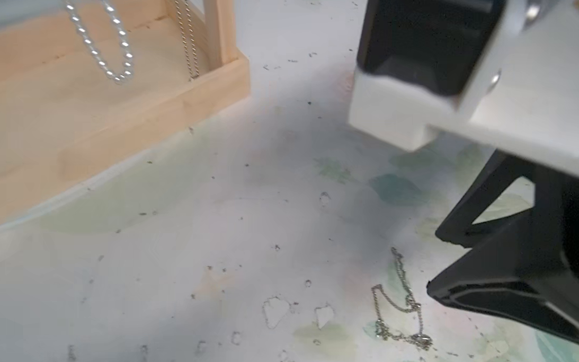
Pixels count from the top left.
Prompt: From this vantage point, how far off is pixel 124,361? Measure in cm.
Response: It's roughly 22.1 cm from the lens.

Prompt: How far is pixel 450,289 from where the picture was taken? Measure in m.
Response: Close to 0.164 m.

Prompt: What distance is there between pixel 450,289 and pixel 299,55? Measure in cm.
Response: About 29.2 cm apart.

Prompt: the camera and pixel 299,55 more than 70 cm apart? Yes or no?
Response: No.

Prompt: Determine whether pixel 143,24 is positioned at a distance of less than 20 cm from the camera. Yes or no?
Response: No.

